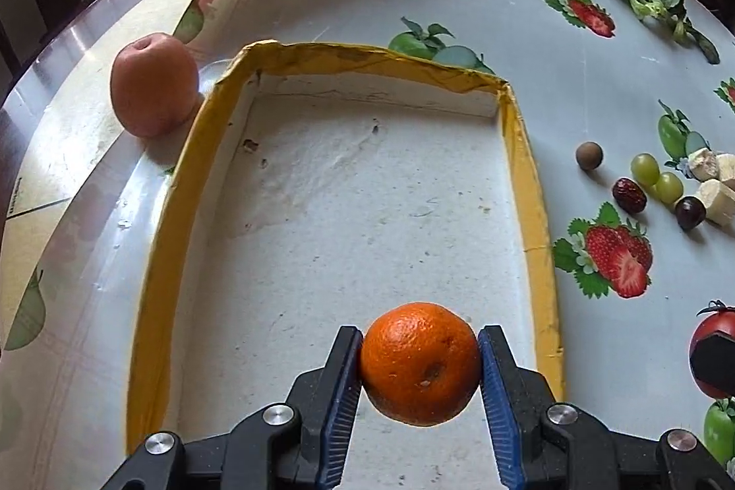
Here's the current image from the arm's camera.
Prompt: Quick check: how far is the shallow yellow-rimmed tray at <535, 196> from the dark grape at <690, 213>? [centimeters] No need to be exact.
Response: 16cm

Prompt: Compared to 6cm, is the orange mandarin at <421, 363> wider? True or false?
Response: false

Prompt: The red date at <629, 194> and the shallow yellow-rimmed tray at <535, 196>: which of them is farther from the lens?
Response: the red date

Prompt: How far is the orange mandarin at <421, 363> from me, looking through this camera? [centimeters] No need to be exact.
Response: 10cm

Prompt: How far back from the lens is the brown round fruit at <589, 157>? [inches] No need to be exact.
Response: 11in

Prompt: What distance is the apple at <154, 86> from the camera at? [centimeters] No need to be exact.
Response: 21cm

